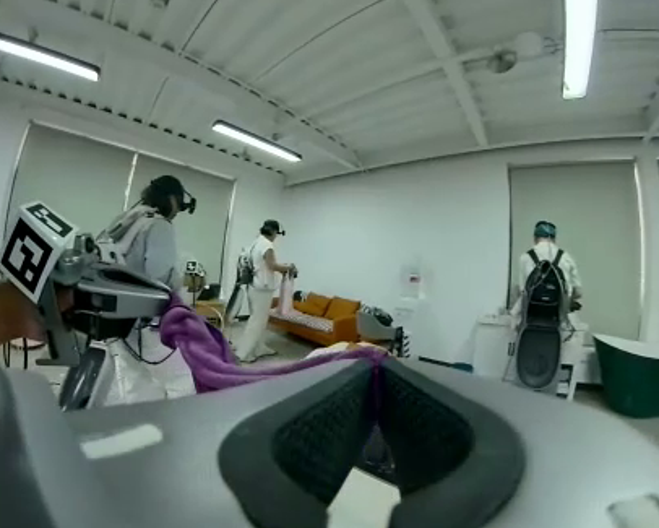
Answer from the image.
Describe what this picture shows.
A gripper holds a purple cloth in a white room where three people stand, with an orange sofa by the back wall.

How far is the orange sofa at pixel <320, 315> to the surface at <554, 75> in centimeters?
Looks like 417 centimeters.

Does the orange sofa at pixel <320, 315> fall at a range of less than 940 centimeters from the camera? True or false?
true

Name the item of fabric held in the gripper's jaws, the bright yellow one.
The fabric is purple, not yellow.

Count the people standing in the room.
There are three people standing in the room.

